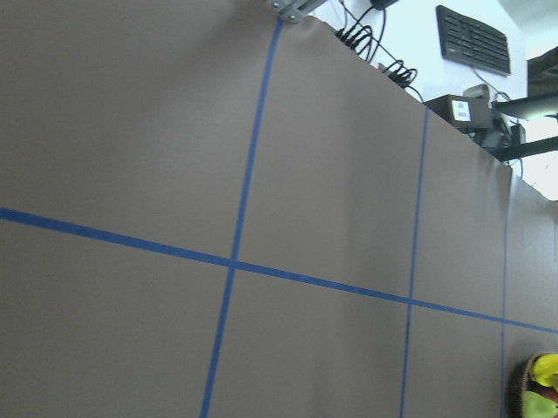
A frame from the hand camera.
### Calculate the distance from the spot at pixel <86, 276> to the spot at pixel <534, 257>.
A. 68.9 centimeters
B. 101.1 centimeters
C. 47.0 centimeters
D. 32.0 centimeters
B

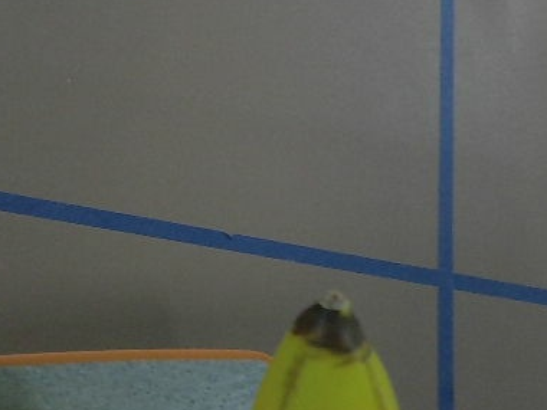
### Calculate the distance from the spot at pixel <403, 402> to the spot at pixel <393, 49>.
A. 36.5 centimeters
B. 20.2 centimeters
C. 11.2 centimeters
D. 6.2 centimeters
B

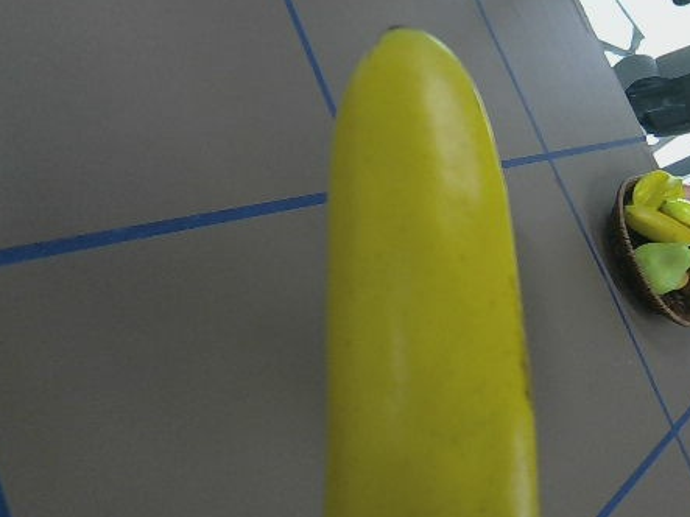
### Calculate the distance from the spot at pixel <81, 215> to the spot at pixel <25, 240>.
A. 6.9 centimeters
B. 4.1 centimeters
B

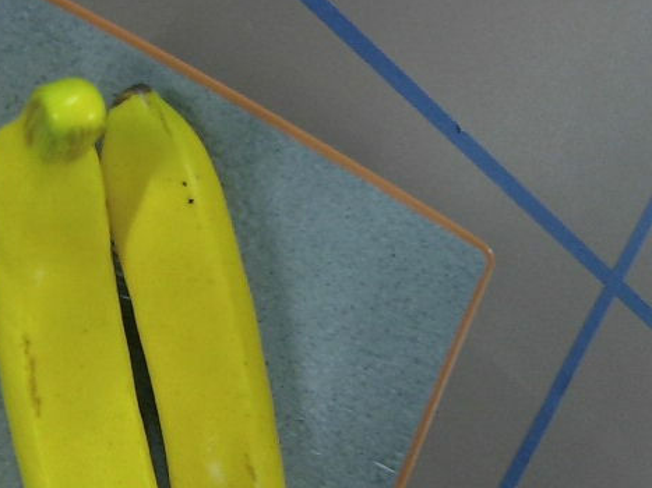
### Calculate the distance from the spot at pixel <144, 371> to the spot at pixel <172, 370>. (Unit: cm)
1.7 centimeters

